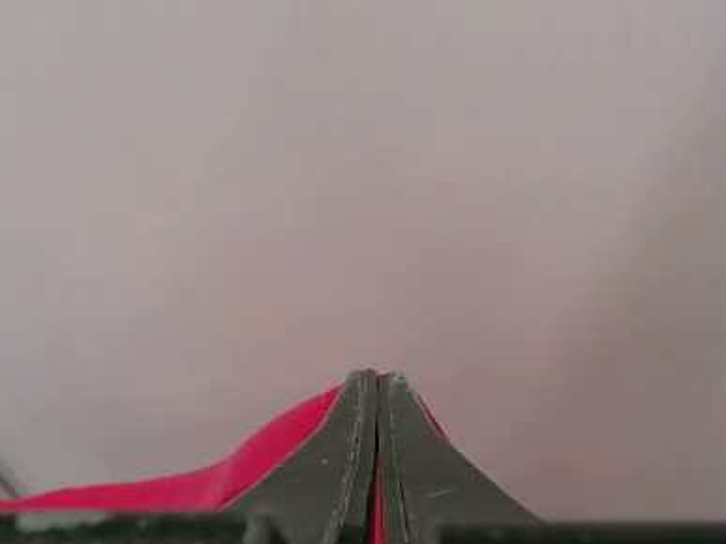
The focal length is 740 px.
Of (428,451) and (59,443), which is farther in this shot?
(59,443)

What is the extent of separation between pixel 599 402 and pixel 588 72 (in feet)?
0.752

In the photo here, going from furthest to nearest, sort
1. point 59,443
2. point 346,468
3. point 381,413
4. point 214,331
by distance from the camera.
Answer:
point 59,443 → point 214,331 → point 381,413 → point 346,468

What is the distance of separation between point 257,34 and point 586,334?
0.281m

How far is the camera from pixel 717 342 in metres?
0.448

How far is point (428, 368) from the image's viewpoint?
54.0 centimetres

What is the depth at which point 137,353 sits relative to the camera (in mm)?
649

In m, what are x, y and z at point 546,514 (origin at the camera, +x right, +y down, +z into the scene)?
(0.149, 0.196, 0.579)

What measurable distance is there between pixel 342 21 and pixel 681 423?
342 mm

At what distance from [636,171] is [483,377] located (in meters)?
0.189

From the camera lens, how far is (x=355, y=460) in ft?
0.316

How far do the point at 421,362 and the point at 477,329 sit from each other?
5.7 centimetres

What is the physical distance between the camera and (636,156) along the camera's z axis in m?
0.408

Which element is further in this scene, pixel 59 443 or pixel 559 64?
pixel 59 443

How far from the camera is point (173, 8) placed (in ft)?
1.519

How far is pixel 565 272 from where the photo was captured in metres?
0.461

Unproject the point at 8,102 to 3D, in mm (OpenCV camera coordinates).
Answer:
(-260, -124, 549)

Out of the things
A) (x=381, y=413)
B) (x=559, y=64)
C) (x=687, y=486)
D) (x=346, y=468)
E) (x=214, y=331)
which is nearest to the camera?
(x=346, y=468)

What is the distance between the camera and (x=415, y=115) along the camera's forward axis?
443 mm

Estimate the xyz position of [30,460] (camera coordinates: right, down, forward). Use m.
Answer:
(-0.370, 0.211, 0.815)

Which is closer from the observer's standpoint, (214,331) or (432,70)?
(432,70)

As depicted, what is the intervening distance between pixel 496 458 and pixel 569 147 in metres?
0.261

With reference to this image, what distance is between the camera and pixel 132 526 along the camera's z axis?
0.035 m
